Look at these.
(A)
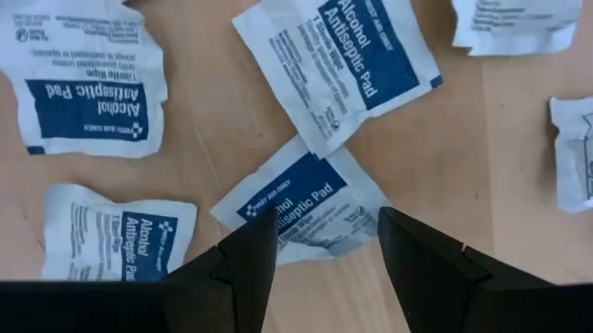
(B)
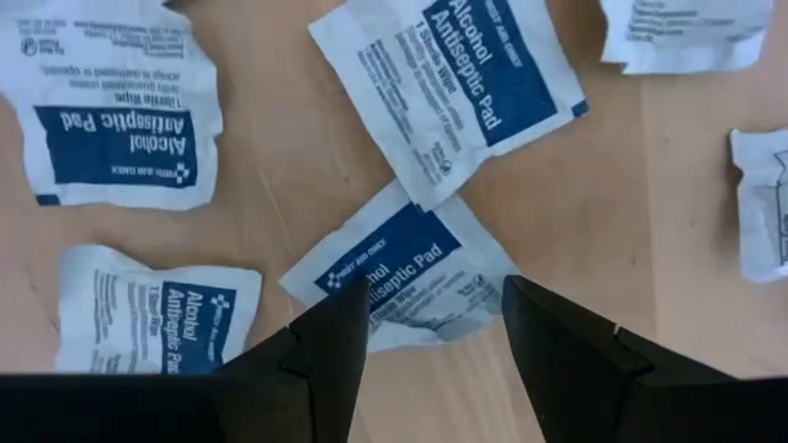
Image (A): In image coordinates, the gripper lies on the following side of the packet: right.
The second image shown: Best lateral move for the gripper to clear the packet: right.
